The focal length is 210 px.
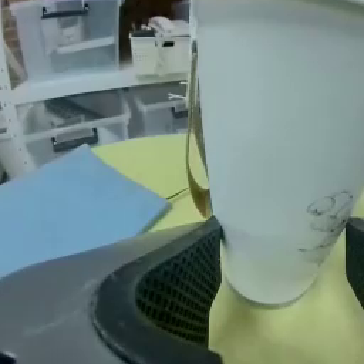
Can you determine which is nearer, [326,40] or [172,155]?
[326,40]

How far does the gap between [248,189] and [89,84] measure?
3.074 feet

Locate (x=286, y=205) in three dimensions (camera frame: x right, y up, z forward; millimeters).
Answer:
(30, -8, 61)

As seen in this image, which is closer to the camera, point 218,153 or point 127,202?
point 218,153

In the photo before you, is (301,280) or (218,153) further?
(301,280)

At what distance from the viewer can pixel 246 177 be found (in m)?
0.062

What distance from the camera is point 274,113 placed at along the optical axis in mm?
43

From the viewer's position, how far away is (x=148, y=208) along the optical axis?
8.80 inches

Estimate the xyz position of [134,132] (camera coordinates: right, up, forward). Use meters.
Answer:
(-0.210, 0.201, 0.976)

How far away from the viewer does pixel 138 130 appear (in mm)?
976

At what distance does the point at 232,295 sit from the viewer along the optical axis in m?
0.154

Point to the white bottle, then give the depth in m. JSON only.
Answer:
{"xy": [301, 122], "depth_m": 0.041}

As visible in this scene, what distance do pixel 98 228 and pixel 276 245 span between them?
6.88 inches

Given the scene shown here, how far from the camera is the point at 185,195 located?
0.243 meters

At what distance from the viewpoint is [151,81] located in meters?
0.859

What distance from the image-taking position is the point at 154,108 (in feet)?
3.080

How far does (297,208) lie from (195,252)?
0.131 feet

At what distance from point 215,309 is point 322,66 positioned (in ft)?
0.537
